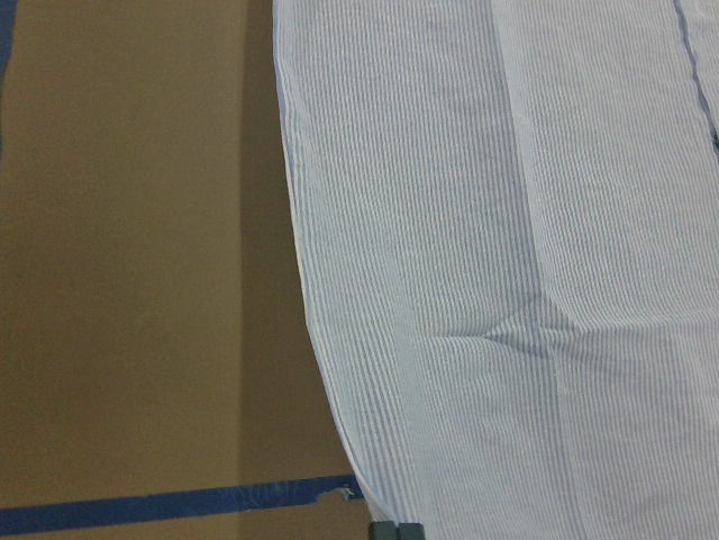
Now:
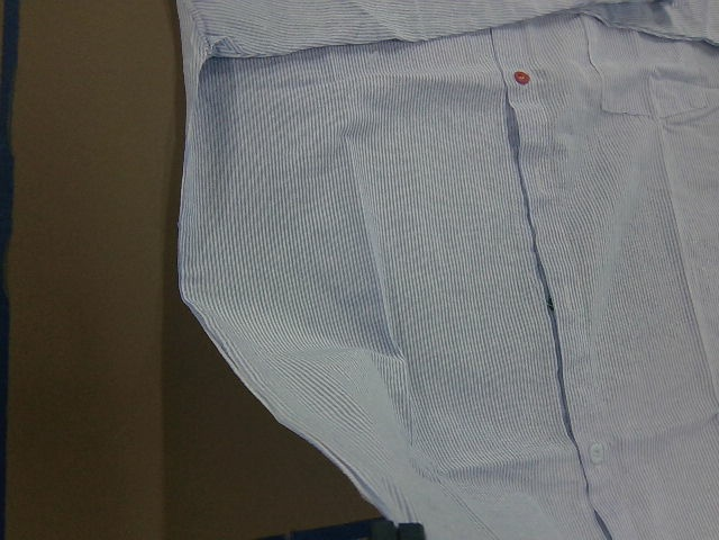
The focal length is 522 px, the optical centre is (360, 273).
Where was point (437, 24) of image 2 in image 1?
out of view
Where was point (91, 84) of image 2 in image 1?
out of view
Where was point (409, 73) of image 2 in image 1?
out of view
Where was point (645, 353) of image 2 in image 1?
out of view
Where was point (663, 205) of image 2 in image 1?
out of view
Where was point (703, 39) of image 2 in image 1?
out of view
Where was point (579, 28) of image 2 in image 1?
out of view
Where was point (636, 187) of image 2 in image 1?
out of view
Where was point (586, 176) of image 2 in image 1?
out of view
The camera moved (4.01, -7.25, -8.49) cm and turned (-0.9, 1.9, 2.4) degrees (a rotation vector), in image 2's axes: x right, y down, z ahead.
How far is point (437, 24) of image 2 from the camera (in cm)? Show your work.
In image 1: out of view, so can't triangulate
Estimated depth: about 41.2 cm
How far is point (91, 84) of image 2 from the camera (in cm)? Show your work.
In image 1: out of view, so can't triangulate
Estimated depth: about 35.0 cm
